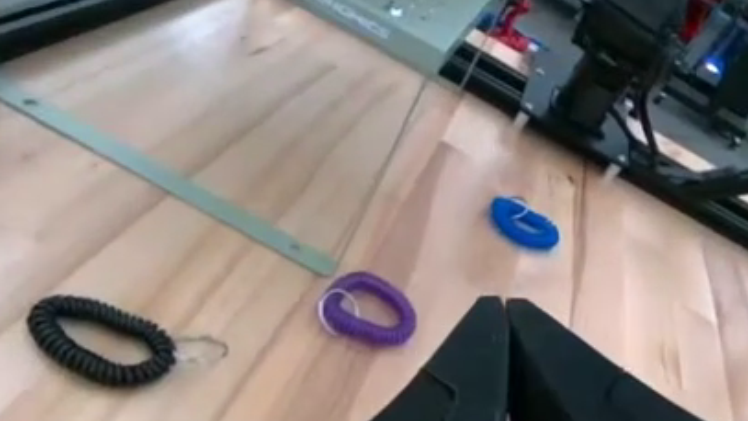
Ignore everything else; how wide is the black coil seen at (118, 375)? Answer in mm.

32 mm.

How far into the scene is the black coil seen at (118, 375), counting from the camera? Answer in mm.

243 mm.

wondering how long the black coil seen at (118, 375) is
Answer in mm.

61 mm.

